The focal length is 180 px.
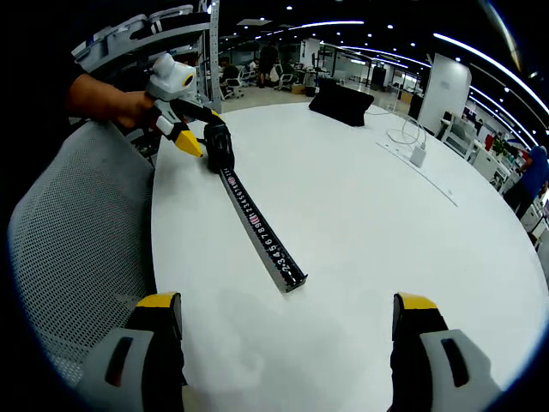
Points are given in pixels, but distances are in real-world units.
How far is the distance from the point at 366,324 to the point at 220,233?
21.1 centimetres

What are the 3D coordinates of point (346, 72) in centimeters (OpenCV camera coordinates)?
(212.3, -451.0, 439.2)

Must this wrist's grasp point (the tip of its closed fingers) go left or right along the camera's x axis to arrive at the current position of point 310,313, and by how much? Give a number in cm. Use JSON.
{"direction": "right", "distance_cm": 2.5}

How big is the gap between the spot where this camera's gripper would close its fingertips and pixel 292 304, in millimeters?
60

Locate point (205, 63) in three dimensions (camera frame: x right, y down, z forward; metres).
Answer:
(-0.633, -1.219, 1.042)

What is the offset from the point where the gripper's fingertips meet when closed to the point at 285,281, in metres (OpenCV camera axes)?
(0.000, 0.010, 0.051)

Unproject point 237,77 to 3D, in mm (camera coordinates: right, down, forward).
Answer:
(-1029, -3078, 3297)

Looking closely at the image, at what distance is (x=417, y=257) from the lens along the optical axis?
0.682 ft

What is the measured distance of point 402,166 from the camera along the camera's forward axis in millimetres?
384

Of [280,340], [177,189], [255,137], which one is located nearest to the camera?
[280,340]

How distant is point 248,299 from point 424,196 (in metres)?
0.39

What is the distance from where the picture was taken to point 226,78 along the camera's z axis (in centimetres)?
328.0

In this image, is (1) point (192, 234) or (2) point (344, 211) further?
(2) point (344, 211)

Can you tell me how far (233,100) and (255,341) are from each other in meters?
4.30

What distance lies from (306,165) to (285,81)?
203.79 inches

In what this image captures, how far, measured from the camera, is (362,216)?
261 mm

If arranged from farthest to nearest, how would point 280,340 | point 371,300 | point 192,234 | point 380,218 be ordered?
point 380,218
point 192,234
point 371,300
point 280,340

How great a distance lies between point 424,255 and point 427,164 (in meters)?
0.38

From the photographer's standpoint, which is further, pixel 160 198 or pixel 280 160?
pixel 280 160

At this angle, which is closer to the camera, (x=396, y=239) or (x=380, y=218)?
(x=396, y=239)

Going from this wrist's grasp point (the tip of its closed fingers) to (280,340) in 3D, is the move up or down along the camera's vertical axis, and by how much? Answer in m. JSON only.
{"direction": "down", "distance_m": 0.065}

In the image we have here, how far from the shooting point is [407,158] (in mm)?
421

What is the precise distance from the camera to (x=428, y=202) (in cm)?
29.4

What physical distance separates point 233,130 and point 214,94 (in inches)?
26.78

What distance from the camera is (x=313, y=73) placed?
4044 millimetres

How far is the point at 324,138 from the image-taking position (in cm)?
44.7

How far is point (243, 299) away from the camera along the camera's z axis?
0.571 feet
